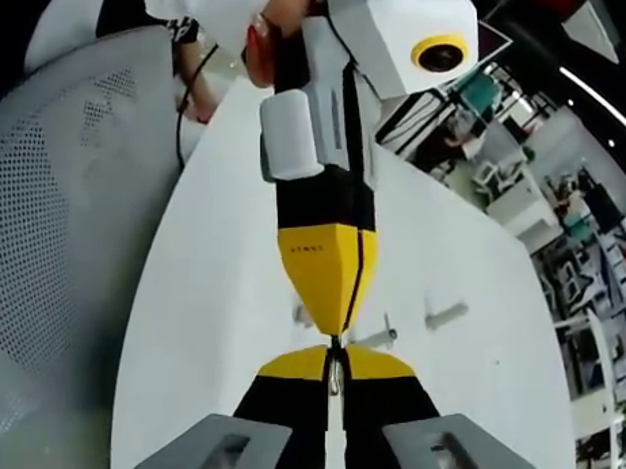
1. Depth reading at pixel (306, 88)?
9.4 centimetres
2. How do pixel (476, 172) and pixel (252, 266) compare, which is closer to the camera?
pixel (252, 266)
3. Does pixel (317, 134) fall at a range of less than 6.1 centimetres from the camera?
no
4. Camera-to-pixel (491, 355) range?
43.4 centimetres
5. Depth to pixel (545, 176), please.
403.7 centimetres
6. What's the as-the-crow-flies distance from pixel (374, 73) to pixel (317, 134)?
6.1 centimetres
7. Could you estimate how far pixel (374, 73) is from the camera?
12.4 centimetres
